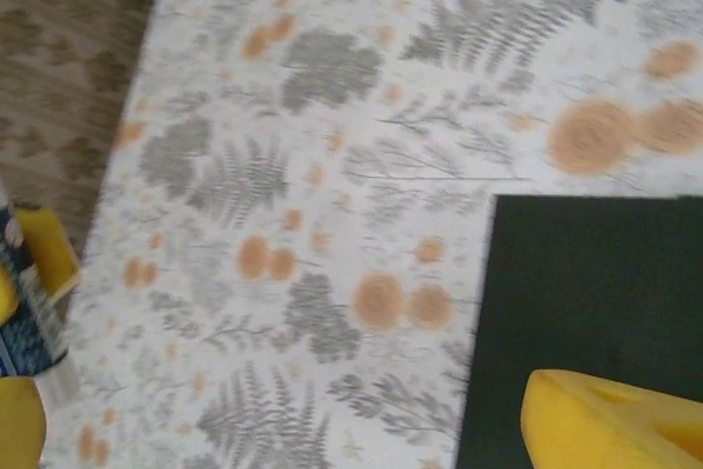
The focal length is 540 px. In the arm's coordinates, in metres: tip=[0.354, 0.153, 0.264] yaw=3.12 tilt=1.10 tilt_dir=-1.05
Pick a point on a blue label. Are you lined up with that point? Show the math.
Blue label: pixel (26, 346)
Where the gripper would land if lowered straight down: (652, 418)
Error right in the image: about -0.117 m
Error up in the image: about 0.022 m
Image right, in the arm's axes = (cos(yaw), sin(yaw)) = (cos(3.12), sin(3.12)) = (-1.000, 0.022)
Image up, in the arm's axes = (-sin(yaw), cos(yaw)) = (-0.022, -1.000)
Move = error right * image right + error up * image up = -0.117 * (-1.000, 0.022) + 0.022 * (-0.022, -1.000) = (0.117, -0.025) m
New position = tip + move = (0.354, 0.153) + (0.117, -0.025) = (0.471, 0.128) m
Length of the move = sqrt(0.117^2 + (-0.025)^2) = 0.120 m
Lined up (within 0.02 m)? 0.120 >= 0.02, so no
